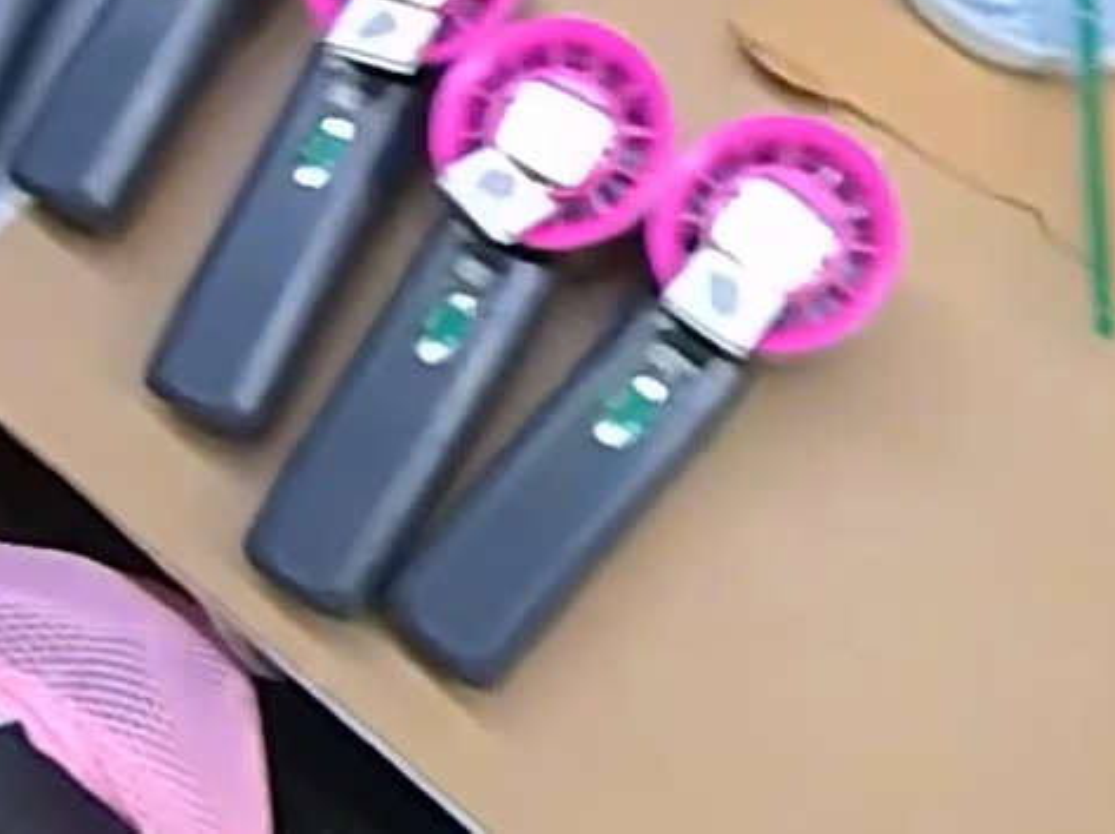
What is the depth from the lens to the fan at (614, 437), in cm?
39.4
